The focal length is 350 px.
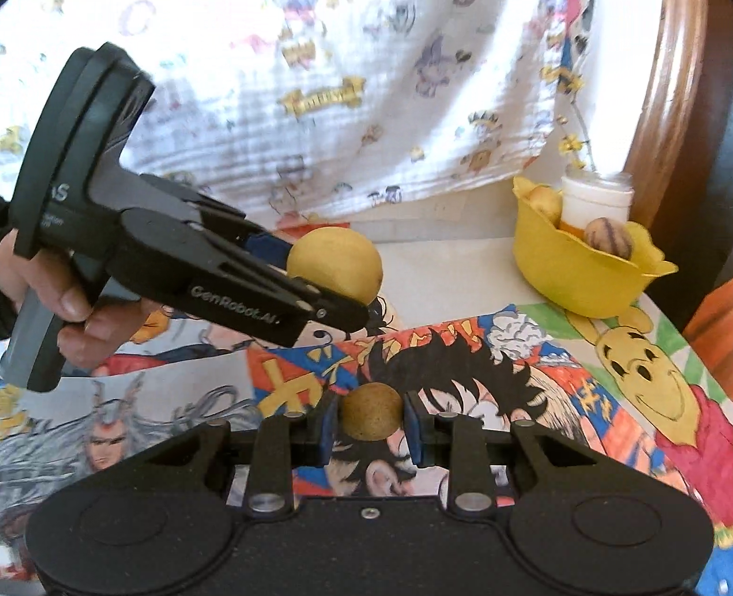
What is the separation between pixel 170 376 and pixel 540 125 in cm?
44.9

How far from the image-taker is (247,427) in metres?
0.201

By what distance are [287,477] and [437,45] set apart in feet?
1.153

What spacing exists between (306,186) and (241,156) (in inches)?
2.69

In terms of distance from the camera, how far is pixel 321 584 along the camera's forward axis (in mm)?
36

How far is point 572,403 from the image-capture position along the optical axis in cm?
24.1

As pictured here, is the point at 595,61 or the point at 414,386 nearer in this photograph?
the point at 414,386

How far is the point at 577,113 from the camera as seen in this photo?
350 millimetres

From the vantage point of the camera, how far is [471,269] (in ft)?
1.284

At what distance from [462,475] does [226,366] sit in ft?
0.687

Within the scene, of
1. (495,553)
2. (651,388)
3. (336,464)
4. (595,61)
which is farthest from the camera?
(595,61)

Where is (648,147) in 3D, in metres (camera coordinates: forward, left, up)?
(0.334, -0.383, 0.213)

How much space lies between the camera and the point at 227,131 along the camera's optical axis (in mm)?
243

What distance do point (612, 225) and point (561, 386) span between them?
0.157m

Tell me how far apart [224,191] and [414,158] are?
186mm

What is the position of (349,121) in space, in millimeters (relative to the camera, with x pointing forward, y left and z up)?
(275, 14, 151)

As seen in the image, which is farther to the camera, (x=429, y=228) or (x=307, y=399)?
(x=429, y=228)

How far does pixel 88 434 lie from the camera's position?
0.165 m

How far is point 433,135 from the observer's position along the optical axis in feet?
1.070

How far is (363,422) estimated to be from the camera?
0.120 metres

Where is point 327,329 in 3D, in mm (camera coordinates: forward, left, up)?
(288, 32, -25)

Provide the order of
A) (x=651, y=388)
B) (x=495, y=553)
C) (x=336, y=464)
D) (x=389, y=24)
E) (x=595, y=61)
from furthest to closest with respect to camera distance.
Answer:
(x=595, y=61), (x=651, y=388), (x=389, y=24), (x=336, y=464), (x=495, y=553)

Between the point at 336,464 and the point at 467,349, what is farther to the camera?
the point at 467,349
